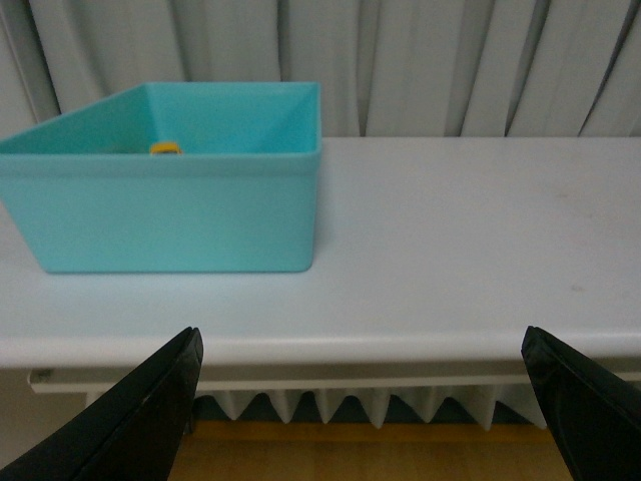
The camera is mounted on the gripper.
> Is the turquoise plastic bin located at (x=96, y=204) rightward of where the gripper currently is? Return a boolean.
False
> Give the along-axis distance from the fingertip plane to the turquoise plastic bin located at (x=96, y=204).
20.3 cm in the pointing direction.
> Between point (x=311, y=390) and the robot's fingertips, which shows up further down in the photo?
In the photo, point (x=311, y=390) appears further down.
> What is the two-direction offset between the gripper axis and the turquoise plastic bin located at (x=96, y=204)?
It's 18.0 cm to the left and 5.6 cm down in the gripper's frame.
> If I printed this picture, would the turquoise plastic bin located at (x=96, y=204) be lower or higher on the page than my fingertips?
In the picture, the turquoise plastic bin located at (x=96, y=204) appears higher than the fingertips.
